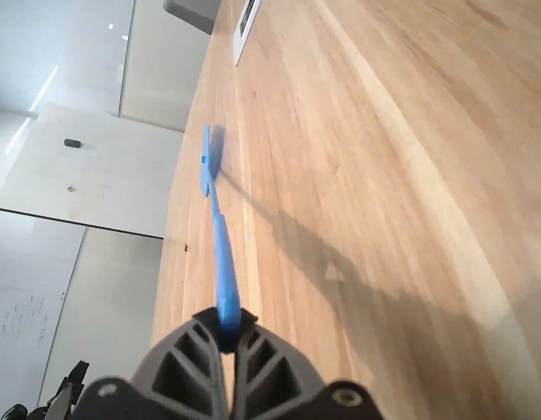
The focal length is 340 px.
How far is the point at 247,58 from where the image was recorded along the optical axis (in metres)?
0.44

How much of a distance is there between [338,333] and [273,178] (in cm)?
14.1

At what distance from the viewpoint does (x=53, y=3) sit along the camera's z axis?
7.430 feet

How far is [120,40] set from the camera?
8.423 ft

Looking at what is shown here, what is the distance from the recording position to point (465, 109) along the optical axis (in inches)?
4.38

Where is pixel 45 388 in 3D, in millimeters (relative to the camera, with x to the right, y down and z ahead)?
(-1260, 1010, 1636)

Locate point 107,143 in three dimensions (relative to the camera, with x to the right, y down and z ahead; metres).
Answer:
(-1.324, -0.561, 2.654)

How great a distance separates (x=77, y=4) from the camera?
2.31m

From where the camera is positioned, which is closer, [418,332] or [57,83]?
[418,332]

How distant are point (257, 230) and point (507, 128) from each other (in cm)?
19.6

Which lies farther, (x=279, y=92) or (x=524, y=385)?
(x=279, y=92)

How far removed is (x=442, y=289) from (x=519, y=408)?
0.04 metres

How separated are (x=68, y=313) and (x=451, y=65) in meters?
2.38

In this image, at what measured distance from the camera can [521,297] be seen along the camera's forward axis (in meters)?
0.08

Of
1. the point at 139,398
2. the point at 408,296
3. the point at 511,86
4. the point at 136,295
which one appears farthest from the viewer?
the point at 136,295

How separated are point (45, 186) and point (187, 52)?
1539mm

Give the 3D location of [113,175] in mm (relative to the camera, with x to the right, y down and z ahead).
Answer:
(-1181, -279, 2468)

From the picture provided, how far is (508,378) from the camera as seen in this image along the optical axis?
0.08m

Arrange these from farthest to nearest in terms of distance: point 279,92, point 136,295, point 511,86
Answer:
1. point 136,295
2. point 279,92
3. point 511,86

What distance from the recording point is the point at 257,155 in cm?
31.3

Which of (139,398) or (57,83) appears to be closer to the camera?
(139,398)

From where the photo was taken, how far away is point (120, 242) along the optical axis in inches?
95.67

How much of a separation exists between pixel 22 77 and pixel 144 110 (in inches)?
44.08
